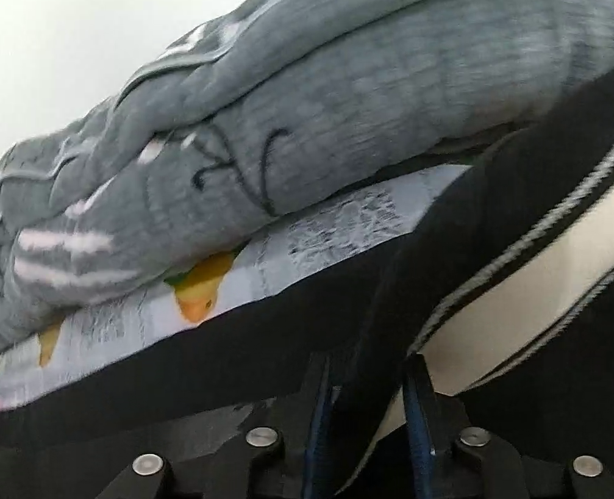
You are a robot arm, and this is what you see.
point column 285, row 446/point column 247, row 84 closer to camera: point column 285, row 446
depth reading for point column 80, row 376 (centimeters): 28.7
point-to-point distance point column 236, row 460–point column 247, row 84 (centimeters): 19.0
